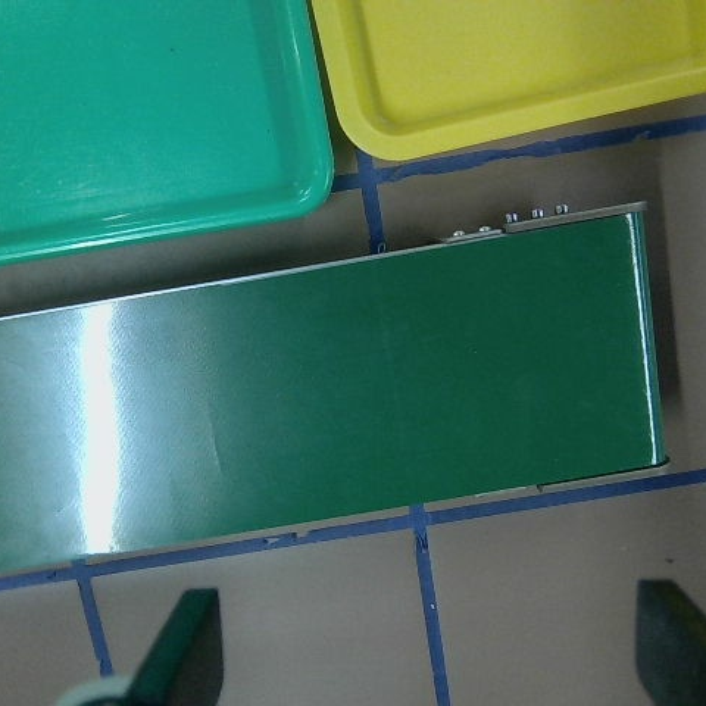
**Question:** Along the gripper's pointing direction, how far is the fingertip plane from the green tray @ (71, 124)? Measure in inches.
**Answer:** around 11.4 inches

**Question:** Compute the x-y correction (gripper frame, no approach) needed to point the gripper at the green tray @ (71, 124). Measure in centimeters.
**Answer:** left 20.3 centimeters, up 17.1 centimeters

